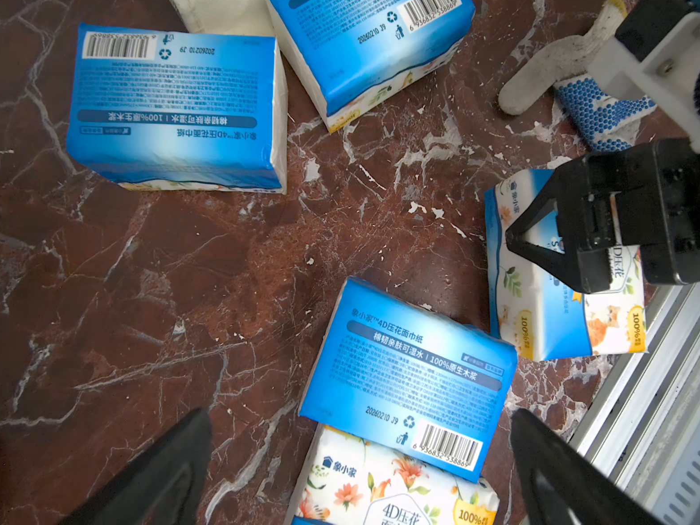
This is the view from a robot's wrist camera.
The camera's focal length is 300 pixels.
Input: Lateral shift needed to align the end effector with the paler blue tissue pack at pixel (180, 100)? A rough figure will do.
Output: Centering the tool tip on the paler blue tissue pack at pixel (180, 100) calls for a sideways translation of 12 centimetres left.
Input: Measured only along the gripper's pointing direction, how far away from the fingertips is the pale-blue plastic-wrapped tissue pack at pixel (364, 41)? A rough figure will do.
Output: Measured along the approach axis, the fingertips are short of the pale-blue plastic-wrapped tissue pack at pixel (364, 41) by 19 centimetres.
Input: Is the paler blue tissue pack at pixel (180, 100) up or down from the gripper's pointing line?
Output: In the gripper's frame, pointing straight at the paler blue tissue pack at pixel (180, 100) requires the gripper to move up.
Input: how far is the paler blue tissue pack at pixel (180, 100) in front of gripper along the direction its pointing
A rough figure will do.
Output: The approach depth from the fingertips to the paler blue tissue pack at pixel (180, 100) is about 16 centimetres.
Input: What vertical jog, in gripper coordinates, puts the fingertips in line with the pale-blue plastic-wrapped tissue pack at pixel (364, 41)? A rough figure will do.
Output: In the end effector's frame, the vertical correction needed to align with the pale-blue plastic-wrapped tissue pack at pixel (364, 41) is 12 centimetres up.
